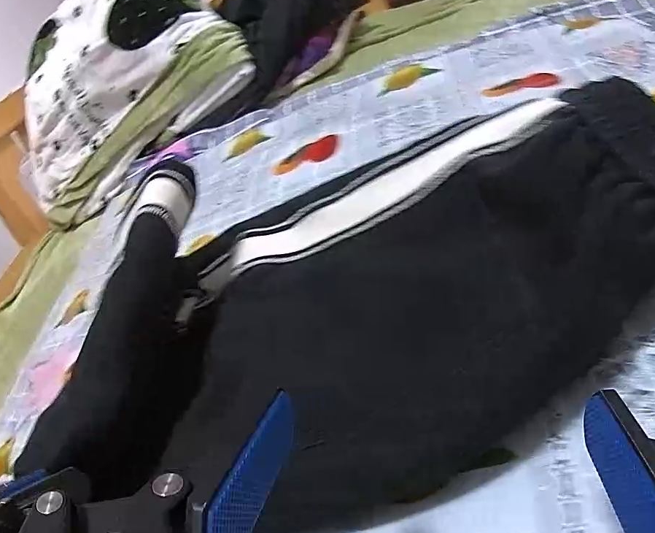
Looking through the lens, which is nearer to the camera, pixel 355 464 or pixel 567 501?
pixel 567 501

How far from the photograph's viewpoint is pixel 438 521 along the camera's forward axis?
15.9 cm

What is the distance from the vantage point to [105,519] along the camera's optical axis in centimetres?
7.3

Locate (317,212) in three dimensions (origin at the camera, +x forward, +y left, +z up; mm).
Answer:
(352, 8, 42)

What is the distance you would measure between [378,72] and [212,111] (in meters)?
0.315

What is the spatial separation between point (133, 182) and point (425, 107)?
57.7 cm

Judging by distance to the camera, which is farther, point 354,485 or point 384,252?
point 384,252

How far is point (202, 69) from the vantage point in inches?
28.82

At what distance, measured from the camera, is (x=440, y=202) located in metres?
0.278

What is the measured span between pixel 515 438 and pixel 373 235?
168 mm

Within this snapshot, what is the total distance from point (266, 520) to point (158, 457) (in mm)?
98

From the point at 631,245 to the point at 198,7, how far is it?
865 millimetres

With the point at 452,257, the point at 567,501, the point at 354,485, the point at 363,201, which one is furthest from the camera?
the point at 363,201

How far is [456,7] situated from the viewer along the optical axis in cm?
79.0

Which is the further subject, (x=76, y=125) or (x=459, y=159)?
(x=76, y=125)

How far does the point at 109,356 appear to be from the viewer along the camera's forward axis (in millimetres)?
240

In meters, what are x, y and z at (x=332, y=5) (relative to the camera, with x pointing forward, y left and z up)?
(0.803, 0.016, 0.522)

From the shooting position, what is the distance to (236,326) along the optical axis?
305 mm

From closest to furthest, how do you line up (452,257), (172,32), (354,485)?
(354,485) → (452,257) → (172,32)

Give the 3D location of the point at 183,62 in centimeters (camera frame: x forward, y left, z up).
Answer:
(72.5, 27.7, 35.7)

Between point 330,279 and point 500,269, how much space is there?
0.113m

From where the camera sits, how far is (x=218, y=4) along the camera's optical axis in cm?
98.2

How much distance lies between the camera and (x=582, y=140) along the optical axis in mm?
211
